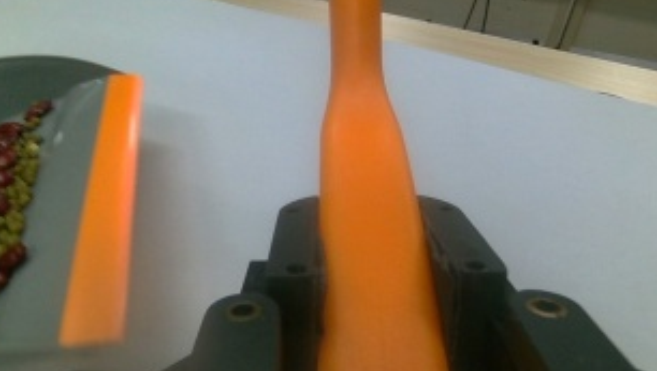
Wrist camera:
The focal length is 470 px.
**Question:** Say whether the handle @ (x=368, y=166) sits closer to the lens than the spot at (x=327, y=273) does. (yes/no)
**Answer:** no

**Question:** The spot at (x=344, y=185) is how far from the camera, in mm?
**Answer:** Around 111 mm.

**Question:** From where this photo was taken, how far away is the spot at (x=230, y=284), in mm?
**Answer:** The camera is 198 mm from the spot at (x=230, y=284).

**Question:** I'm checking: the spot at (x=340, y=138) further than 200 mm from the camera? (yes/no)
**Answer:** no

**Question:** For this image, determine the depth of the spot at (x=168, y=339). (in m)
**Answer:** It's roughly 0.178 m from the lens.

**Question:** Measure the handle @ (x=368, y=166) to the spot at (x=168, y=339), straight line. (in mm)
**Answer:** I get 115 mm.

